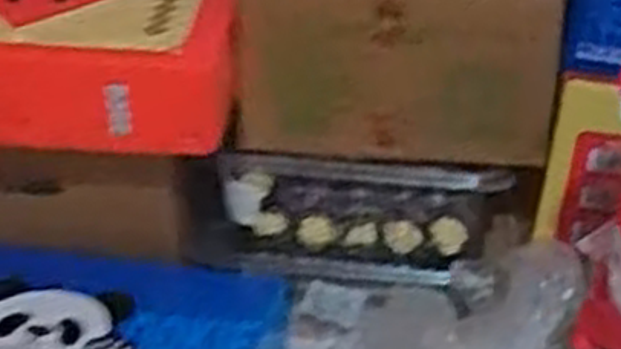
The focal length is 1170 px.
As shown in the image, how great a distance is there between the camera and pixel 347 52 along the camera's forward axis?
1089 millimetres

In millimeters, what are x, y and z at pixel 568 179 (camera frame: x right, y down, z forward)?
(251, 6, 1120)

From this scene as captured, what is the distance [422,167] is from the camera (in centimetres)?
113.1

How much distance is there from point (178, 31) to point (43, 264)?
0.977ft

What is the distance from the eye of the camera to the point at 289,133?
112.7 cm

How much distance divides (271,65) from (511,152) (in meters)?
0.243

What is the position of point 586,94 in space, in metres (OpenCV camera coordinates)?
(0.259, -0.075, 1.078)

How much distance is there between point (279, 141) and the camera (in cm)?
113.1

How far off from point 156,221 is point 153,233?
0.052 ft

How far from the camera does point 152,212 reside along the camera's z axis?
1.191 metres

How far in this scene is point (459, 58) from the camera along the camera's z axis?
3.558 ft

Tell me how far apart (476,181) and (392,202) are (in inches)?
5.49

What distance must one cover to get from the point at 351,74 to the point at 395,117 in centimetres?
6.0

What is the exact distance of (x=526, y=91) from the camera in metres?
1.088

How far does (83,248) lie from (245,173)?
19.6 centimetres

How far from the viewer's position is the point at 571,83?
1077 mm

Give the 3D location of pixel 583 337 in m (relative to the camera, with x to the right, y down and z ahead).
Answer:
(0.233, 0.140, 0.987)

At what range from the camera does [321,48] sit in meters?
1.088
